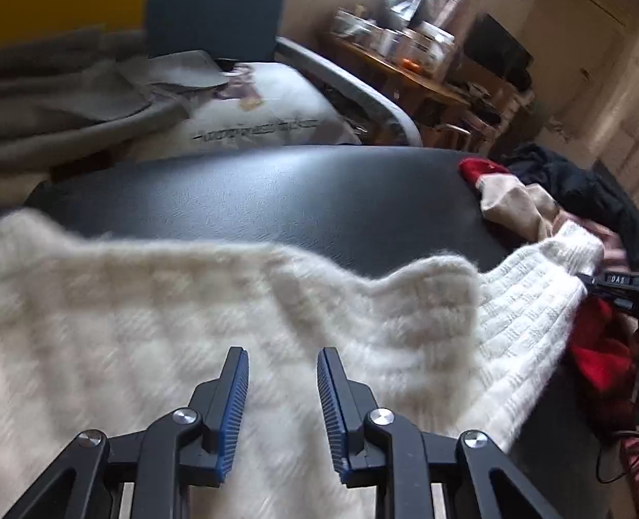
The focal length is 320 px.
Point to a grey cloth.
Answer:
(31,97)

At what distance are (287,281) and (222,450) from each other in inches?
4.06

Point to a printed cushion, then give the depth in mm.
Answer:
(268, 112), 561 mm

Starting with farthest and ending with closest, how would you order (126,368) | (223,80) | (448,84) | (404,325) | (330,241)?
(448,84), (223,80), (330,241), (404,325), (126,368)

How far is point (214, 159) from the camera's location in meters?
0.251

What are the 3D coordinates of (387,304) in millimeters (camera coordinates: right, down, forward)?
(36, 24, 165)

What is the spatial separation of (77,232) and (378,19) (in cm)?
149.4

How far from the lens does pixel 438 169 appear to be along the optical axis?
17.18 inches

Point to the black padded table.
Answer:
(262,189)

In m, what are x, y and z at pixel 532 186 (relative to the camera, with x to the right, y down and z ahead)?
(0.347, -0.119, 0.420)

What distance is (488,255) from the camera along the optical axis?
0.327 metres

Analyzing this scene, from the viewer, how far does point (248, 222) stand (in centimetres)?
21.7

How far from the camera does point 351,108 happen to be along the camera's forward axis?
70.1 centimetres

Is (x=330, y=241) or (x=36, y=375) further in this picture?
(x=330, y=241)

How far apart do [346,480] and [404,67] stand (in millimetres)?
1323

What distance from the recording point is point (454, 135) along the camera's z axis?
3.855ft

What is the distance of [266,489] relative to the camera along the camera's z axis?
0.316ft

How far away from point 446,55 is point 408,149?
116.1cm

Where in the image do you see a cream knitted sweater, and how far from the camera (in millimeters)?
(134, 324), 118 millimeters

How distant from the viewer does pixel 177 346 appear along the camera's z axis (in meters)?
0.121

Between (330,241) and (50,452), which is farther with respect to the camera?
(330,241)
